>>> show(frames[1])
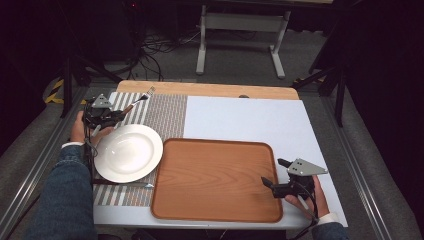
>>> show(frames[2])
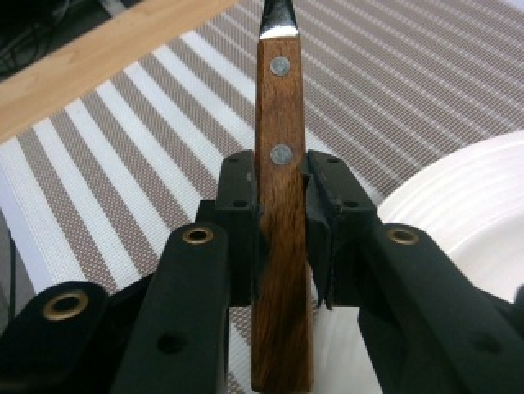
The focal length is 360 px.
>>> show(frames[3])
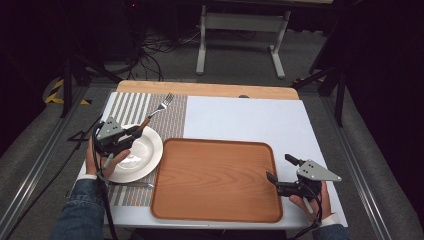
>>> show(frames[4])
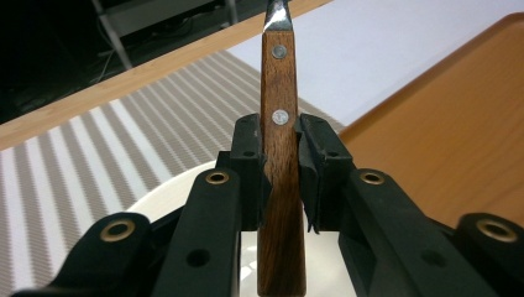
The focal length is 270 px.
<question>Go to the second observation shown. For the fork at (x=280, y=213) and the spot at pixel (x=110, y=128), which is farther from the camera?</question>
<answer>The spot at pixel (x=110, y=128)</answer>
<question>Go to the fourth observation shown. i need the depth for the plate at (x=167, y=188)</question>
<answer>Roughly 0.178 m</answer>
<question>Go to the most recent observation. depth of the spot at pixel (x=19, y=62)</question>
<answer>Roughly 1.224 m</answer>
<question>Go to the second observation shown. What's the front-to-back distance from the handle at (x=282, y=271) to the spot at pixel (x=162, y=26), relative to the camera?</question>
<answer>Roughly 0.159 m</answer>
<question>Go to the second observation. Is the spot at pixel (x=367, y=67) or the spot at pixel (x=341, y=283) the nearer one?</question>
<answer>The spot at pixel (x=341, y=283)</answer>
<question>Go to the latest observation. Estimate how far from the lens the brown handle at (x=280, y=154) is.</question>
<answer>Roughly 0.104 m</answer>
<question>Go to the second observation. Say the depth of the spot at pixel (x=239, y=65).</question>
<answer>Roughly 0.222 m</answer>
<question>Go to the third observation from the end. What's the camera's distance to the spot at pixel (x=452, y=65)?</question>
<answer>Roughly 0.201 m</answer>
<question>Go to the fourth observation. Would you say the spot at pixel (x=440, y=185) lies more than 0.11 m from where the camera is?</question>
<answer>Yes</answer>
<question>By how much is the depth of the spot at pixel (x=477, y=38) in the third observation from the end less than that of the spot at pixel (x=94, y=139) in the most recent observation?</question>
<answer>0.065 m</answer>
